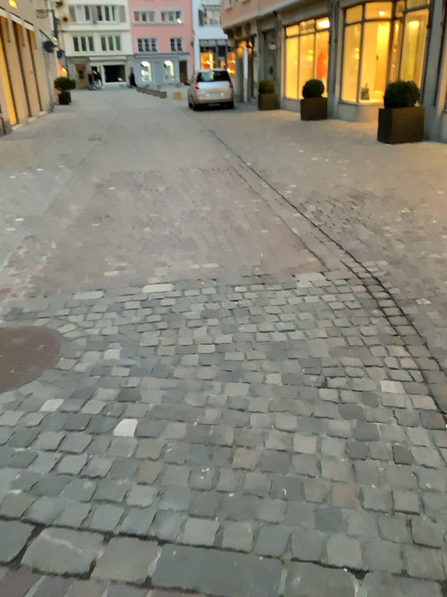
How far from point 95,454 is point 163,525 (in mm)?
444

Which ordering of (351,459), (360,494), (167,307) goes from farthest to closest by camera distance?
(167,307), (351,459), (360,494)

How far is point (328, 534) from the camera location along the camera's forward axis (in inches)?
59.4

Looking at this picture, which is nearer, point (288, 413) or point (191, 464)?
point (191, 464)

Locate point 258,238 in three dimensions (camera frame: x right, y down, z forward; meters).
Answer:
(0.32, -0.49, 4.45)

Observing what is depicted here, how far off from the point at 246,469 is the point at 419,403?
0.85m

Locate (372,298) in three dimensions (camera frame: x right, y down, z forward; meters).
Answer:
(0.97, 0.04, 3.18)

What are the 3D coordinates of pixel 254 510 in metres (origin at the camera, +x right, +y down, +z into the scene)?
(0.10, 0.71, 1.62)

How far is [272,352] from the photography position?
2576mm

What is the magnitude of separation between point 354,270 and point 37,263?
2562 millimetres

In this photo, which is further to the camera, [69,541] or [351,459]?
[351,459]

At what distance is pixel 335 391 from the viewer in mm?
2230

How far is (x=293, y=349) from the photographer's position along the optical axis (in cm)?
260

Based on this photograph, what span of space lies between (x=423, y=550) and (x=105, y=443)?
46.2 inches

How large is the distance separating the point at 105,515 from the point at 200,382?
2.71 feet

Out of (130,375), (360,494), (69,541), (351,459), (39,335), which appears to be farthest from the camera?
(39,335)

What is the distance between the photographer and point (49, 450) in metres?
1.92

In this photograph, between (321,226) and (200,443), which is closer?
(200,443)

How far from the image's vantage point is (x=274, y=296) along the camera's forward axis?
3.24m

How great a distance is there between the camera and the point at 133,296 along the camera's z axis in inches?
131

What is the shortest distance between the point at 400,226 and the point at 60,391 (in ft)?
11.2

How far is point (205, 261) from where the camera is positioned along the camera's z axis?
394 centimetres

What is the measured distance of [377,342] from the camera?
2650 mm
